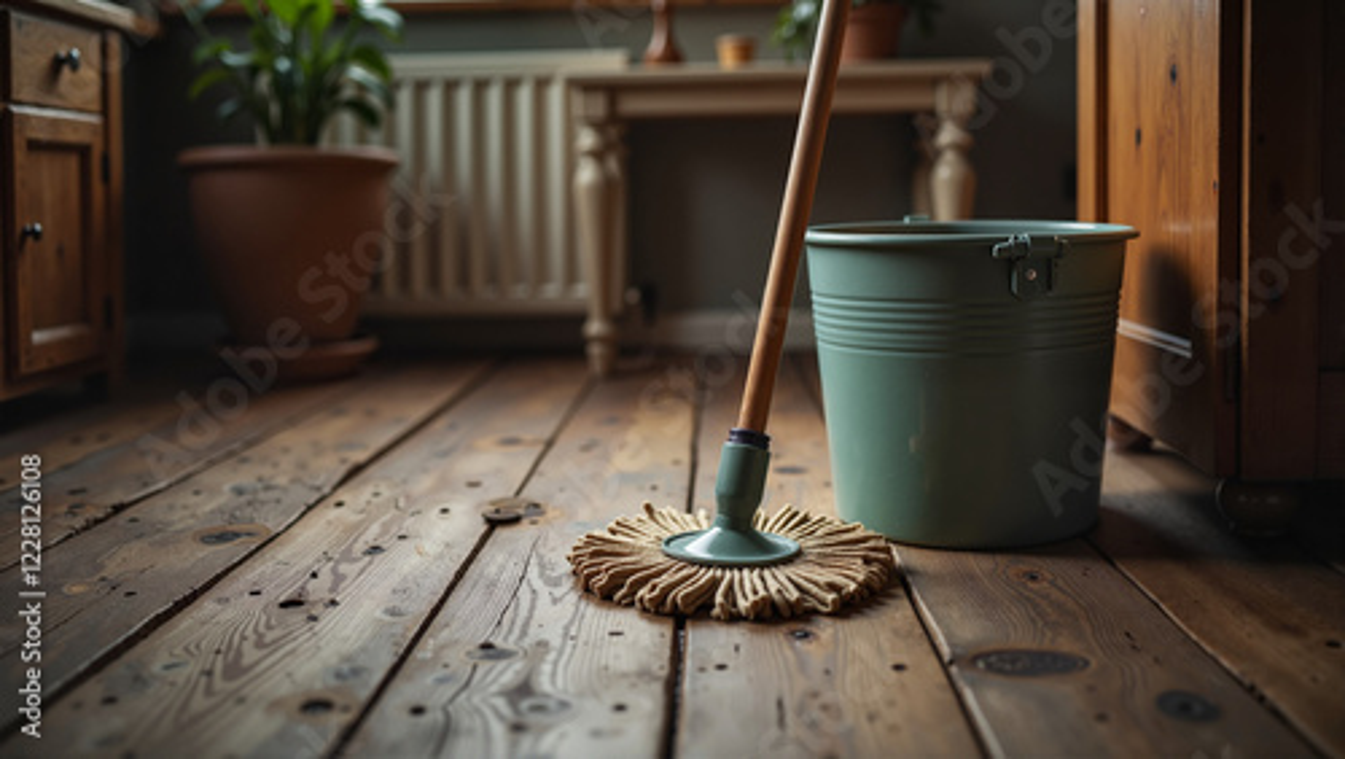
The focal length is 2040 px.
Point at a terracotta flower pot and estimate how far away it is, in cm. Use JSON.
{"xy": [291, 240], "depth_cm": 293.0}
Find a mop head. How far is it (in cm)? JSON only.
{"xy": [733, 588], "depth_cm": 182.6}
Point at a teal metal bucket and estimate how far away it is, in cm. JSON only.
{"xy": [967, 375], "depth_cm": 192.8}
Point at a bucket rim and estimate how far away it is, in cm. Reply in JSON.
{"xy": [961, 232], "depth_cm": 215.1}
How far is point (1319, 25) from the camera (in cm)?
189.9
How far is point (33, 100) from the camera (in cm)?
257.1
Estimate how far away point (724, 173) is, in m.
3.301
